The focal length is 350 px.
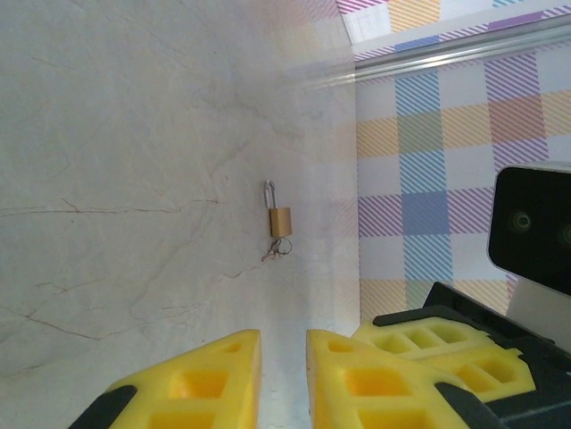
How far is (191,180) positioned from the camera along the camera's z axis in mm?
198

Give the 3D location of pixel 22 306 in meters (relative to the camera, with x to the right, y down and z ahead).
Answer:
(-0.083, 0.029, 0.112)

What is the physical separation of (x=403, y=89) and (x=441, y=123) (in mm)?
115

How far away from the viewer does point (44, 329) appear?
0.12 m

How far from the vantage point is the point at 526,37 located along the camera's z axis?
2.189 ft

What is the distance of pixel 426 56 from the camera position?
0.73 metres

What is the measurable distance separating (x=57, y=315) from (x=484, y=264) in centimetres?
69.6

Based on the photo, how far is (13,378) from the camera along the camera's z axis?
10.9 cm

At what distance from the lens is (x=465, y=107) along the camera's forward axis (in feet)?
2.33

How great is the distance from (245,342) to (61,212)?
0.09 meters

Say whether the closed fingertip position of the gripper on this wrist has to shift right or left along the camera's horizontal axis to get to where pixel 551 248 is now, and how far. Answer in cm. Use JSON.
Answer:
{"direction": "right", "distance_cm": 9.2}

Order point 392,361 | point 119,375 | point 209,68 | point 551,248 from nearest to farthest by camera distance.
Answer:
point 392,361 → point 551,248 → point 119,375 → point 209,68

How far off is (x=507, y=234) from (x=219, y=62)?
0.20 m

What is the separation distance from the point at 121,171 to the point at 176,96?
59 mm

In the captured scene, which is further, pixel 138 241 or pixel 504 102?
pixel 504 102

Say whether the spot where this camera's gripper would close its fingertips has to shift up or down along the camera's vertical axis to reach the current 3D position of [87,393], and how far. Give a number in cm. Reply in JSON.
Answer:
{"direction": "down", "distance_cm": 3.2}

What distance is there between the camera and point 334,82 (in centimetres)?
54.3

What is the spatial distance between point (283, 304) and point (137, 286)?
0.17m

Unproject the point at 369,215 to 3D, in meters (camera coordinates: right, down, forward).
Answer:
(0.190, 0.000, 0.744)

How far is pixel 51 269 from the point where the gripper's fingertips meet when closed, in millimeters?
87

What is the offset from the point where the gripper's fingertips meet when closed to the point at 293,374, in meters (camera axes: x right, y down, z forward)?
(0.011, 0.112, 0.229)

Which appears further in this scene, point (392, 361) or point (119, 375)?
point (119, 375)

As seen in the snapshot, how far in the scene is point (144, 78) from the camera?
0.17 m

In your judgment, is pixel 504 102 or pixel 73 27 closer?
pixel 73 27

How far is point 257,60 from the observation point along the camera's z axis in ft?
0.94

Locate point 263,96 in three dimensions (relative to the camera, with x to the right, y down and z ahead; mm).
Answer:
(-14, -101, 296)

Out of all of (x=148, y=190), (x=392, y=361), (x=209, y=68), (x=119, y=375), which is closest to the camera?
(x=392, y=361)
